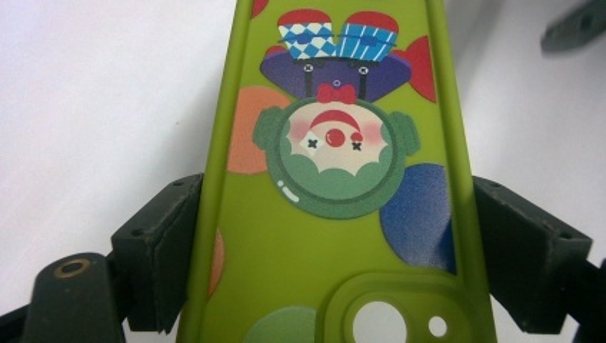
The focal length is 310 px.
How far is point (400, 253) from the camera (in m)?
0.07
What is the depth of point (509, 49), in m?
0.20
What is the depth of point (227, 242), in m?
0.07
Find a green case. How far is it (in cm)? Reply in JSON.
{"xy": [338, 259], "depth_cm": 7.3}
